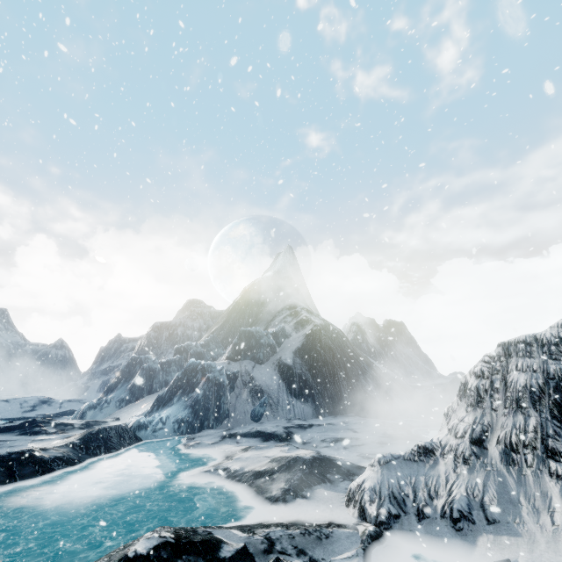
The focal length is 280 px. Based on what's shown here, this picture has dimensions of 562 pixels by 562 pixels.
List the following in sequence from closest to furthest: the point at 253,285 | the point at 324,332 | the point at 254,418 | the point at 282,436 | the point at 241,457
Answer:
1. the point at 241,457
2. the point at 282,436
3. the point at 254,418
4. the point at 324,332
5. the point at 253,285

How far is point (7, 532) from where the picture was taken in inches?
316

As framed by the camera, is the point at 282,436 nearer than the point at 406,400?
Yes

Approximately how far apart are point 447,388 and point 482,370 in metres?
28.6

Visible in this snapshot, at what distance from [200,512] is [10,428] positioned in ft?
71.6

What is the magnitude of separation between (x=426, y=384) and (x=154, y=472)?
54352 mm

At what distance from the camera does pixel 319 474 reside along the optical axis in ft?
32.8

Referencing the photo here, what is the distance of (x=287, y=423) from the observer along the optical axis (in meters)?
21.9

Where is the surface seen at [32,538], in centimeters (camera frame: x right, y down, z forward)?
(-674, 698, 761)

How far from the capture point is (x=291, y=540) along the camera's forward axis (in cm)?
610

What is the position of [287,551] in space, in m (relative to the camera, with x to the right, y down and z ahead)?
(0.13, 5.54, 5.74)

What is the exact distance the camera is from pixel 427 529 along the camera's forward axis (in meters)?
6.70

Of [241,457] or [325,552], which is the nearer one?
[325,552]

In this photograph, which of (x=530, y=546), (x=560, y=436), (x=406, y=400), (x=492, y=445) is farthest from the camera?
(x=406, y=400)

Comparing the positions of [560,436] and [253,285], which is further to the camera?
[253,285]

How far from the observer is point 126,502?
972 cm

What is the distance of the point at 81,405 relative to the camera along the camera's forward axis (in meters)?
49.3

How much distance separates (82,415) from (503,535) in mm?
35901

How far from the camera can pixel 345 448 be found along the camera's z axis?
1488 centimetres

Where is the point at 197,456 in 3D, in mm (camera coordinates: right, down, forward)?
(-4547, 9498, 15234)

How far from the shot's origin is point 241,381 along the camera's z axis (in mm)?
29109

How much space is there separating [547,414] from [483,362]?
254 centimetres

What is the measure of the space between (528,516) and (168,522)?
9.23 meters
